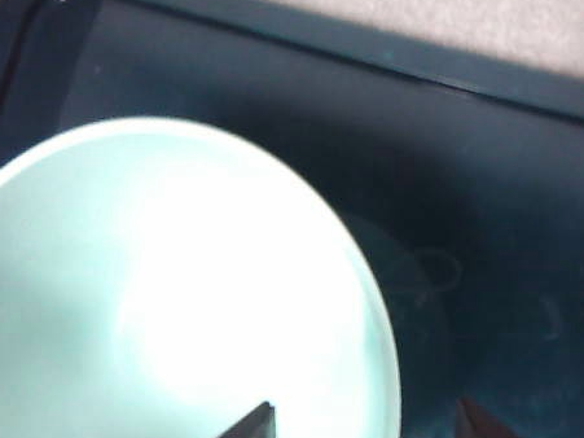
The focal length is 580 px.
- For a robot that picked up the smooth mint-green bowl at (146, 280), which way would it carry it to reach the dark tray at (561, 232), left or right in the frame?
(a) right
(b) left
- (a) right
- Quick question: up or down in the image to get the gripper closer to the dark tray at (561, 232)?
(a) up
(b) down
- (a) up
